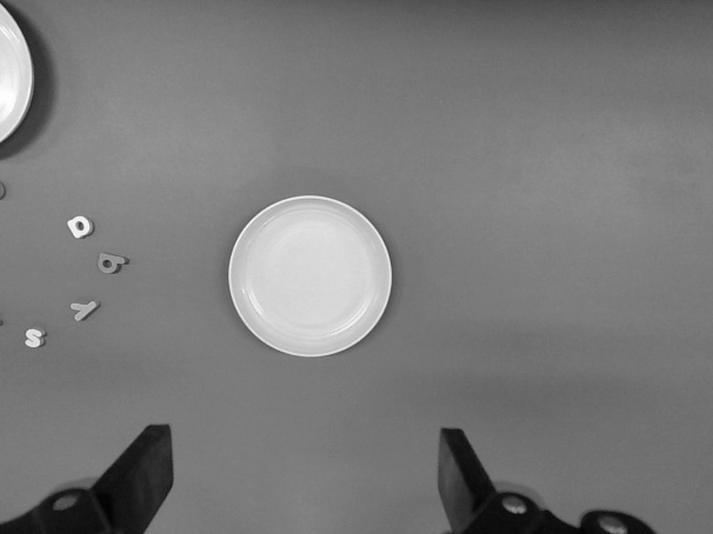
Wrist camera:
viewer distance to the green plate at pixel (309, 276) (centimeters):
58
